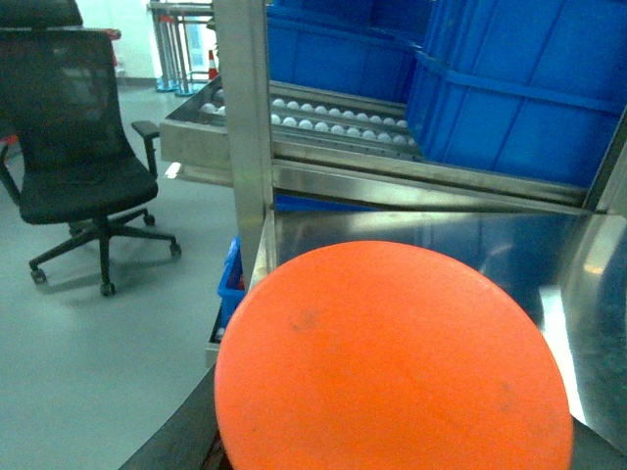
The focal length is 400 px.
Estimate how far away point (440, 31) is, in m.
0.72
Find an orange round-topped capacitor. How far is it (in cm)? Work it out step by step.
Position in the image: (375, 354)
Edge pixels: (218, 355), (552, 355)
Size in pixels = 552 − 218 = 334 px
Real size ≈ 5.7 cm
Distance = focal length × real size ÷ size in pixels = 400 × 5.7 ÷ 334 = 6.8 cm
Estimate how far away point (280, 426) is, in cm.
6.0
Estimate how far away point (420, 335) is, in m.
0.07
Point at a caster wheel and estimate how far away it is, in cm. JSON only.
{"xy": [37, 274], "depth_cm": 172.2}
